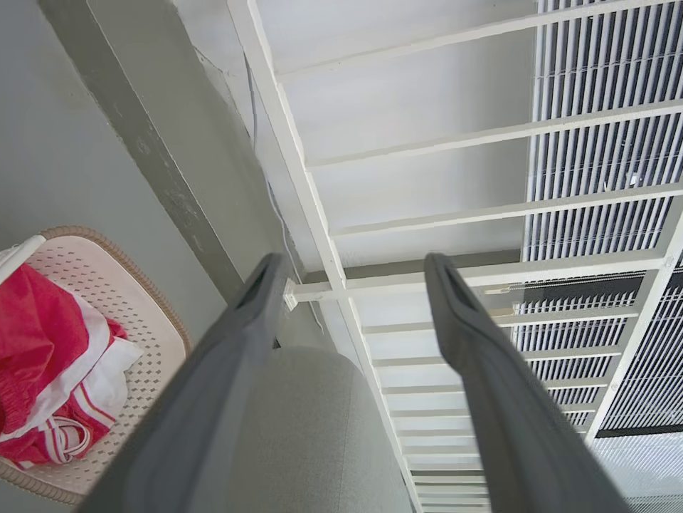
Give me the depth of the laundry basket. Round it. Don't guess: give absent if it isn't shown.
~42cm
Give me the depth of the spot at (410,299). Round it.
~126cm
